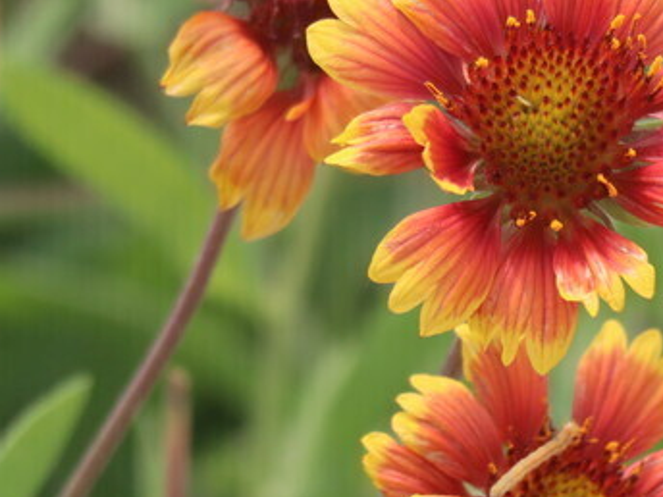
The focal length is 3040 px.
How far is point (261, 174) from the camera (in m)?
0.353
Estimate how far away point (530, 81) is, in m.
0.347
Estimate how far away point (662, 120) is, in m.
0.354
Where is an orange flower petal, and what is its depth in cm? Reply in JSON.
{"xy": [266, 166], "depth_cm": 35.4}
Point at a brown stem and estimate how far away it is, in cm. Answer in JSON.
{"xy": [78, 494], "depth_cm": 36.1}
